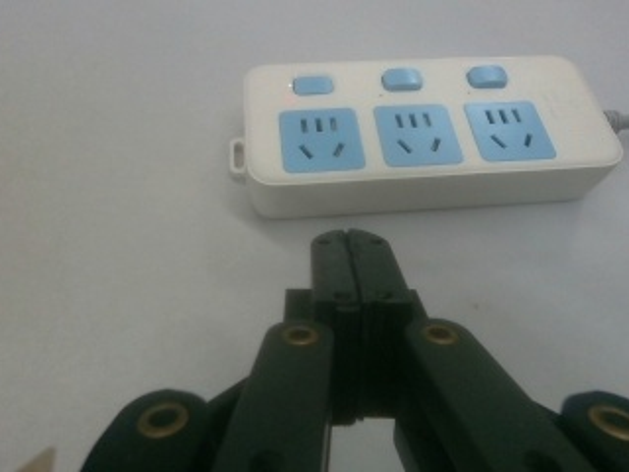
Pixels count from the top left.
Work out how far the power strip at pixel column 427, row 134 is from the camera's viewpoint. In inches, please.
7.4 in
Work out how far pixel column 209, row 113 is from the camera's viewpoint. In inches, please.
8.9 in
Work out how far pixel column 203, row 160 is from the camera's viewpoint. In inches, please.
8.3 in
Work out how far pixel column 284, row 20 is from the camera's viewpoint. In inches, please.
10.4 in
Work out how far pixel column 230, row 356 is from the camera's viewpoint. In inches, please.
6.6 in
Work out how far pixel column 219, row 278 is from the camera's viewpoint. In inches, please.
7.2 in
